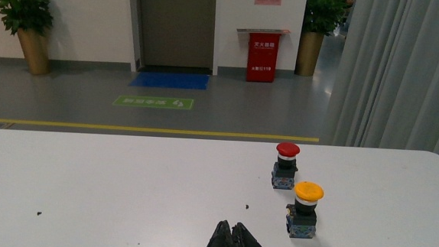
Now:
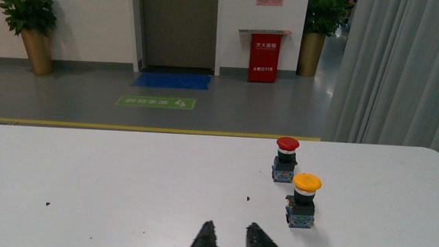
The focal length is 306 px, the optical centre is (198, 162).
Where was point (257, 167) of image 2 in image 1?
[256, 172]
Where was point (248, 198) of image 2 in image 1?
[247, 206]
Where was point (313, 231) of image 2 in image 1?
[315, 241]
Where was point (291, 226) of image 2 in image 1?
[291, 236]
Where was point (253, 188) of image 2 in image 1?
[252, 195]
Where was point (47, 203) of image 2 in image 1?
[39, 213]
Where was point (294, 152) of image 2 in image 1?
[294, 158]
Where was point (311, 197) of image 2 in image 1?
[313, 207]
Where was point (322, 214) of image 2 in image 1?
[324, 223]
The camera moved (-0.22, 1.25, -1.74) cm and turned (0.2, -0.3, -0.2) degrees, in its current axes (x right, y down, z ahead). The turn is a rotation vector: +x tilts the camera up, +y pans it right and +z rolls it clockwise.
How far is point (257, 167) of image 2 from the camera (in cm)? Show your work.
In image 1: (256, 172)
Lens distortion: small
Without the rotation = (256, 172) rotated by (-0.2, 0.3, 0.2) degrees = (258, 173)
Shift in y = 173 - 167 = 6 px, too small to triangulate
Estimated depth: about 57.3 cm
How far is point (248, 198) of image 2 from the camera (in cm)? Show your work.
In image 1: (247, 206)
Lens distortion: small
Without the rotation = (247, 206) rotated by (-0.2, 0.3, 0.2) degrees = (249, 207)
Shift in y = 207 - 198 = 9 px, too small to triangulate
Estimated depth: about 49.1 cm
